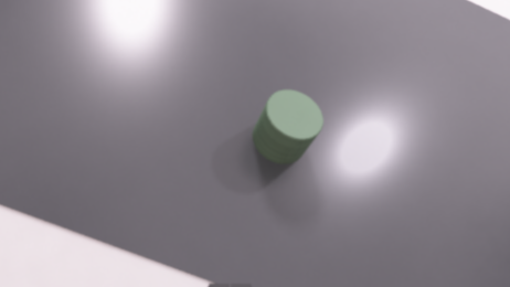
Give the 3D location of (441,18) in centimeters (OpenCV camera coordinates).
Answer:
(15.8, -10.6, 35.8)

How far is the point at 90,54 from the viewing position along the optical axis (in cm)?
23.2

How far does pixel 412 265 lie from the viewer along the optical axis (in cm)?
21.9

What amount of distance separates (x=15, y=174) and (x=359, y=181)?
6.73 inches

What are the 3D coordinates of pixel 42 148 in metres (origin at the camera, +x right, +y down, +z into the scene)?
(-0.097, 0.002, 0.196)

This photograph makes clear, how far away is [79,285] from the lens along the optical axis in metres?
0.171

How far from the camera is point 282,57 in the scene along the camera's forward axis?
27.5 cm

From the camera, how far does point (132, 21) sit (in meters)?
0.254

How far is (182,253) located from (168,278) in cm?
1.2

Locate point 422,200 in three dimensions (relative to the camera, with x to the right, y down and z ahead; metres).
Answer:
(0.097, 0.033, 0.245)

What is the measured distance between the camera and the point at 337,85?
0.276 meters

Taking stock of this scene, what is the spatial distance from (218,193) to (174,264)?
0.041 m

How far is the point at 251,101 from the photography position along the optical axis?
0.810ft

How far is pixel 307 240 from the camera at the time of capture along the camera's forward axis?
210 mm

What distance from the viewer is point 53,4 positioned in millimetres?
243
